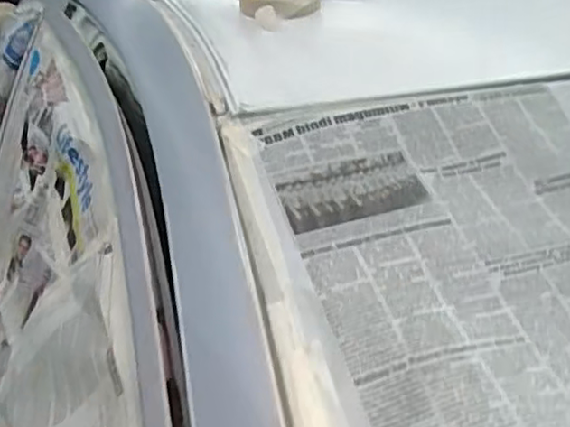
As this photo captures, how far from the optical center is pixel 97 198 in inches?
21.65

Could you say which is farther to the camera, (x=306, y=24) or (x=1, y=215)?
(x=1, y=215)

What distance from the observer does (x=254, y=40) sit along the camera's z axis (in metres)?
0.617

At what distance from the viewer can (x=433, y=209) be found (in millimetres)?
429

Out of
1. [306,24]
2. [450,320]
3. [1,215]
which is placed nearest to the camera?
[450,320]

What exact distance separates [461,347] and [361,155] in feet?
0.557

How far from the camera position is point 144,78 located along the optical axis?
2.263ft

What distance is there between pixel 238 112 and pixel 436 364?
0.260m

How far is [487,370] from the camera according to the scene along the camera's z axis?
0.339 m

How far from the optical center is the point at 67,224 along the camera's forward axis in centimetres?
58.9

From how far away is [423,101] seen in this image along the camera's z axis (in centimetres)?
50.2

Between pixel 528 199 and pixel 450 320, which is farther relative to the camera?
pixel 528 199

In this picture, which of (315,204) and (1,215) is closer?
(315,204)

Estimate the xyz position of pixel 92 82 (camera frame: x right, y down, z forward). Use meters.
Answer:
(-0.186, -0.127, 0.636)

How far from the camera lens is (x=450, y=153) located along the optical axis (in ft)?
1.545

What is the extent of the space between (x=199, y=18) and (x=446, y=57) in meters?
0.587

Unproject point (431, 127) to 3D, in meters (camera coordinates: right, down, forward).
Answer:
(0.109, -0.064, 0.483)

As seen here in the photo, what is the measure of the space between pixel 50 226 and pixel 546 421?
45.1 centimetres

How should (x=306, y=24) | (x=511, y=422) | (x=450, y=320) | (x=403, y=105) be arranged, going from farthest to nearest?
(x=306, y=24)
(x=403, y=105)
(x=450, y=320)
(x=511, y=422)

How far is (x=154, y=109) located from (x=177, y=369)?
34.2 cm

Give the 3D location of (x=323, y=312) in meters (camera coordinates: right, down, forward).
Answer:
(0.022, 0.057, 0.372)

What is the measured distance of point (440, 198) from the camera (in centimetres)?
43.9

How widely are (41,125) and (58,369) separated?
0.300 metres
